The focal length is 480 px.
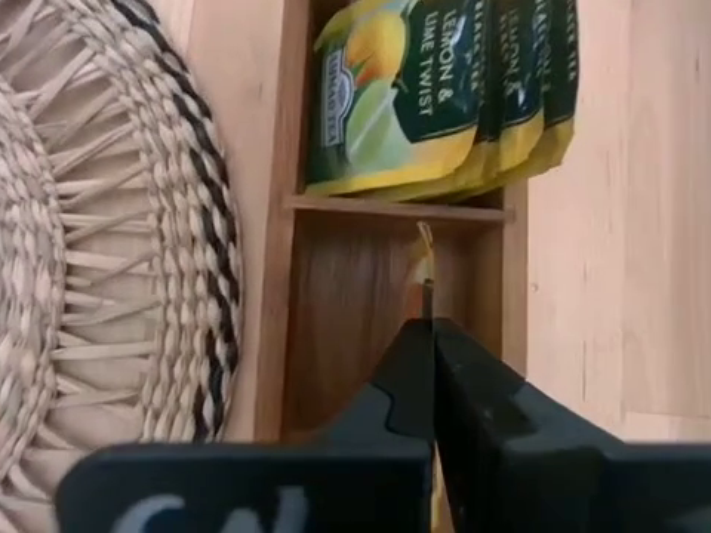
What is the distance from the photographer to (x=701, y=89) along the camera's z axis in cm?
20.9

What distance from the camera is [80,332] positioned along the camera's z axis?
0.179m

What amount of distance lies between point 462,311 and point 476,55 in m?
0.086

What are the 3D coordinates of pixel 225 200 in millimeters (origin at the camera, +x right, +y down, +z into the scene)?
(-50, -25, 187)

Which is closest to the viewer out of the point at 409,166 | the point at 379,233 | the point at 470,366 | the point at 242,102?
the point at 470,366

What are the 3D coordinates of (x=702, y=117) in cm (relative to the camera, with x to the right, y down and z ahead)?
(15.6, -6.7, 20.7)

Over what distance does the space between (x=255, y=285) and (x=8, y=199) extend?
9.7 cm

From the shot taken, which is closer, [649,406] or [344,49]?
[344,49]

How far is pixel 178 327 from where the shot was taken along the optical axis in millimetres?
180

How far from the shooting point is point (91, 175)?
0.185 metres

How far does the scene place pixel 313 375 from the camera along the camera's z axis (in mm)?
176

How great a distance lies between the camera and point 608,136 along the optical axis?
20.3 cm

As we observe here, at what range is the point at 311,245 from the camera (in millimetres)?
179

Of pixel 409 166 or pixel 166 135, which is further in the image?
pixel 166 135

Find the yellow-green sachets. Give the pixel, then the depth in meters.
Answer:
[442,95], 0.134 meters

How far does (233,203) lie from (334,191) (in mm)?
51

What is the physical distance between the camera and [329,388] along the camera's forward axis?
0.176 m

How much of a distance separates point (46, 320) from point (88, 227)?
37 mm
